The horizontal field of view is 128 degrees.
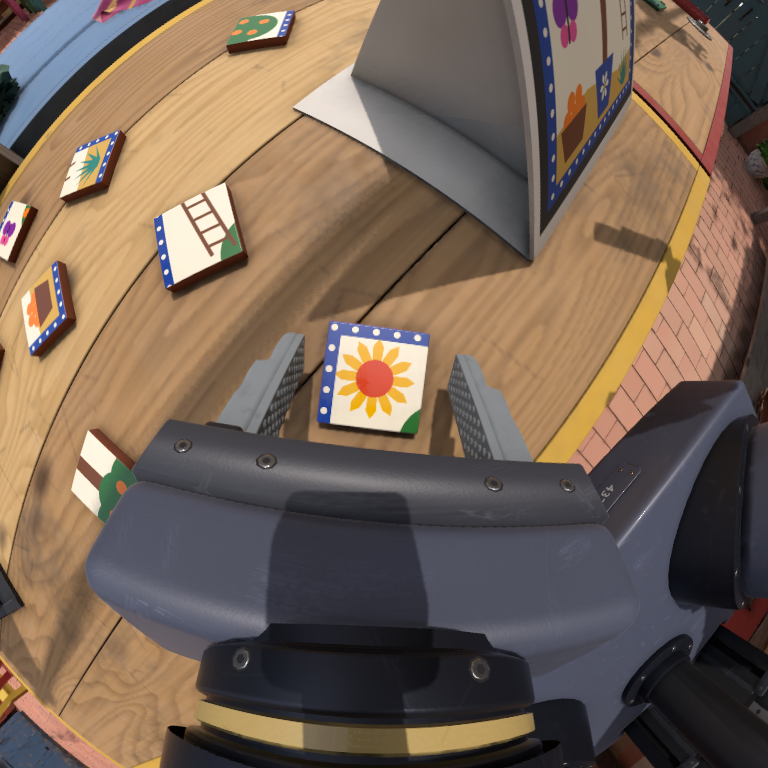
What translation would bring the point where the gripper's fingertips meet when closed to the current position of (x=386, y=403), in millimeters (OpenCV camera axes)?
(4, 21, 19)

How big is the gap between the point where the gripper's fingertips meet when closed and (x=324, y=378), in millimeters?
34

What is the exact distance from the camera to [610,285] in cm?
20.4

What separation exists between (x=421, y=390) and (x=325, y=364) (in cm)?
5.3

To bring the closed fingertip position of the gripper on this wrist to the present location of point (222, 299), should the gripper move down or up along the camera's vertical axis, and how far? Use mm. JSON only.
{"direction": "up", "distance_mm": 40}

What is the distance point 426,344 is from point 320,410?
0.07 metres

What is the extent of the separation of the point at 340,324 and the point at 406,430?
67 mm

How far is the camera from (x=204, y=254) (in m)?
0.17

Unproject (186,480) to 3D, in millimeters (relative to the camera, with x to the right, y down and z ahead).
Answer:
(-40, 20, 60)

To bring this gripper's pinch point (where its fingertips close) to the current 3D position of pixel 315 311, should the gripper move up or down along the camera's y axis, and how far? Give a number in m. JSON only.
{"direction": "up", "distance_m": 0.031}

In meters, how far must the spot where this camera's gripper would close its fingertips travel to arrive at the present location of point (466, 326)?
0.07

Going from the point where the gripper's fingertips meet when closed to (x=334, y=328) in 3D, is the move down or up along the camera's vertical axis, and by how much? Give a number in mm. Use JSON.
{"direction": "up", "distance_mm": 19}

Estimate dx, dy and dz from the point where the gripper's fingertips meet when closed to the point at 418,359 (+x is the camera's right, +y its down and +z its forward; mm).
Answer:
(21, -2, 20)

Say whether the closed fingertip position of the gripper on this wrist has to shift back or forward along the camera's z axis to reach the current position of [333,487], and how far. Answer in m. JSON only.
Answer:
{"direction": "back", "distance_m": 0.097}

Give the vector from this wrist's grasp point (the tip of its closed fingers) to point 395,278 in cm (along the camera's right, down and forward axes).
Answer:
(0.9, -5.1, 3.1)

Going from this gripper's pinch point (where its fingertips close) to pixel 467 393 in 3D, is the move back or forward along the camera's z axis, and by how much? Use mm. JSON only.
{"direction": "back", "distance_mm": 28}

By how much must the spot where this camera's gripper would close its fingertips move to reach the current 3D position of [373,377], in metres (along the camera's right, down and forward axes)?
(-0.003, 0.007, 0.018)

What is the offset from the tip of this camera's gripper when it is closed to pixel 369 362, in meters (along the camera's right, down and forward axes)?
(-0.005, -0.001, 0.018)

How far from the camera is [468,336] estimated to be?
0.647 ft

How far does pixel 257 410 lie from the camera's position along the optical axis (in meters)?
0.10
